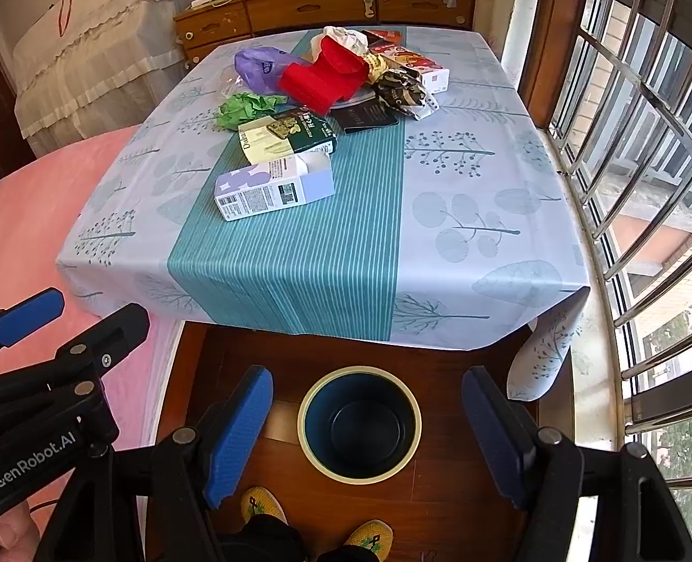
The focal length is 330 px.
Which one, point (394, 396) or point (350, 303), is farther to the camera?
point (394, 396)

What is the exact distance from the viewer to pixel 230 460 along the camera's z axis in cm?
7.8

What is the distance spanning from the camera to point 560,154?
2.597ft

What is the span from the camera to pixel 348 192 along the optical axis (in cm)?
32.2

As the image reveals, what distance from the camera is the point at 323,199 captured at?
321 mm

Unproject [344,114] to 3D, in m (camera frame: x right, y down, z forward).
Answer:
(-0.005, -0.214, 0.384)

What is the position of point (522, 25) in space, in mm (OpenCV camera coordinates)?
(449, -675, 566)

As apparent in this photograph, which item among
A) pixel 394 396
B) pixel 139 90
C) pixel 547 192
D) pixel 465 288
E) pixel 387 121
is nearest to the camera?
pixel 465 288

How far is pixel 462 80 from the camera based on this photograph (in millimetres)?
431

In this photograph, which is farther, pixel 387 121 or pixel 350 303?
pixel 387 121

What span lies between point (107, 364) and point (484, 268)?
0.889 feet

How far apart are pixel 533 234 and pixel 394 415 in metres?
0.667

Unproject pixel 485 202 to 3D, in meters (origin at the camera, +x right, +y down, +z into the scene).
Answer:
(0.138, -0.078, 0.301)

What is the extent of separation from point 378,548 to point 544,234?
77.0 cm

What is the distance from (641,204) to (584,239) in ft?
3.007

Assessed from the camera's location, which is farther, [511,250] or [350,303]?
[350,303]

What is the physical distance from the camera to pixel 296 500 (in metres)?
0.723

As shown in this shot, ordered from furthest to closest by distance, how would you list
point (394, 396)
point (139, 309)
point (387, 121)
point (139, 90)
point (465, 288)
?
point (139, 90)
point (394, 396)
point (387, 121)
point (465, 288)
point (139, 309)

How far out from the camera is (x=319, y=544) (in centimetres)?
65.4

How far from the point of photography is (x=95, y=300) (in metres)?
0.405

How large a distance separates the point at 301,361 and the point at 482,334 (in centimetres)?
66.3

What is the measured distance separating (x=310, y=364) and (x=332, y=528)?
1.556 ft

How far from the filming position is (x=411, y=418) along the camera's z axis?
0.629 meters
